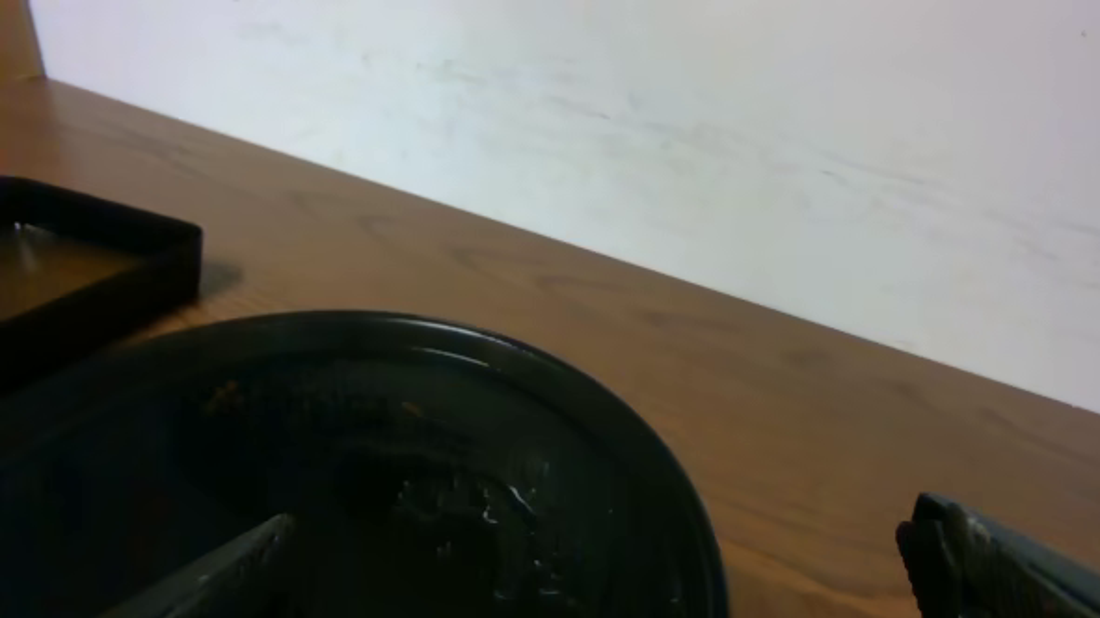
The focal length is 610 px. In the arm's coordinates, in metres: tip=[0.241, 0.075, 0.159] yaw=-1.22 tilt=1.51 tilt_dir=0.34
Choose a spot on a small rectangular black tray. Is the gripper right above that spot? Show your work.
Small rectangular black tray: at (51, 334)
Where the gripper would land: below the picture
Error right in the picture ≈ -0.278 m
Error up in the picture ≈ 0.221 m
Picture right, in the arm's axes = (cos(yaw), sin(yaw)) = (cos(-1.22), sin(-1.22)) = (0.344, -0.939)
Picture up, in the arm's axes = (-sin(yaw), cos(yaw)) = (0.939, 0.344)
Move = error right × picture right + error up × picture up = -0.278 × (0.344, -0.939) + 0.221 × (0.939, 0.344) = (0.112, 0.337) m
Target = tip + move = (0.241, 0.075) + (0.112, 0.337) = (0.353, 0.412) m
Length of the move = √(0.112² + 0.337²) = 0.355 m
Lined up (within 0.02 m)? 0.355 ≥ 0.02, so no
